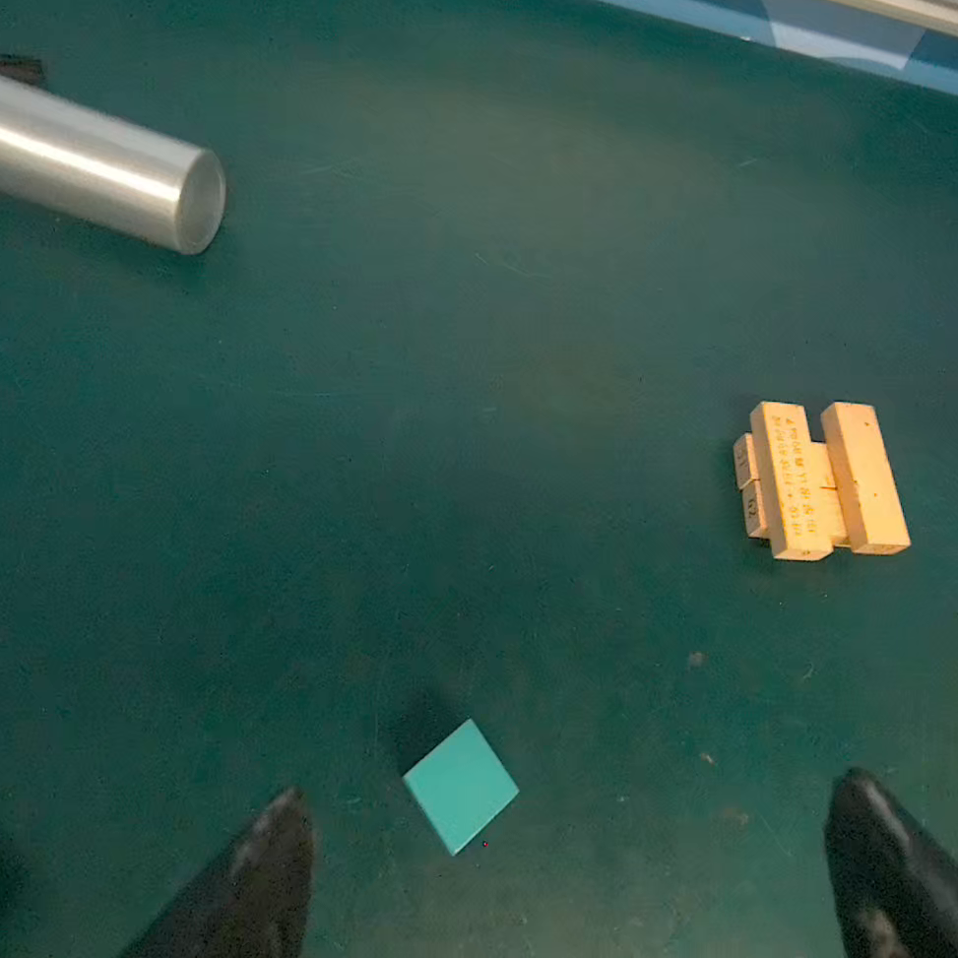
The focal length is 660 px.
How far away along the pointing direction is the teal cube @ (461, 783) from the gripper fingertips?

9.6 centimetres.

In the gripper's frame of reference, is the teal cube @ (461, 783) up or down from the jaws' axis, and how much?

12.1 centimetres down.

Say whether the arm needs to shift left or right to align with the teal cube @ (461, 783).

Left.

